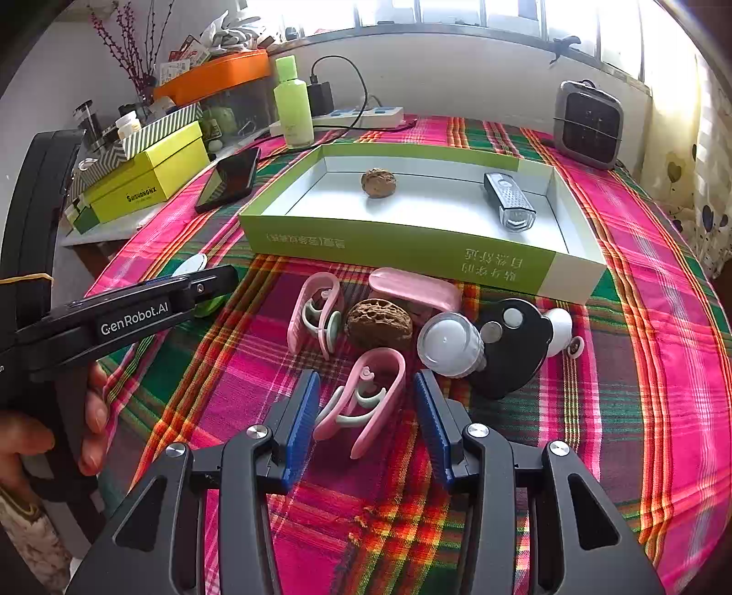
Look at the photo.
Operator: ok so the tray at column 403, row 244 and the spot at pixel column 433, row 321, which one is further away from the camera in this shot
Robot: the tray at column 403, row 244
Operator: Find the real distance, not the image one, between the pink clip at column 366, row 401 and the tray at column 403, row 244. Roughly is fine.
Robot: 89 mm
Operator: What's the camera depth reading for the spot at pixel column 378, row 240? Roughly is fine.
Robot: 159 mm
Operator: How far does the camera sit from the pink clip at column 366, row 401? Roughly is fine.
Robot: 111 mm
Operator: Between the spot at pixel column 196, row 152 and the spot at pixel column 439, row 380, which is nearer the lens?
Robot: the spot at pixel column 439, row 380
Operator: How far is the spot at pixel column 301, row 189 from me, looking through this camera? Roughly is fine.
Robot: 246 mm
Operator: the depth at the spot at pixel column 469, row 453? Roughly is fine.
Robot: 72 mm
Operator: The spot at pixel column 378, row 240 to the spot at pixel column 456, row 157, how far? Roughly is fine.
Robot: 149 mm
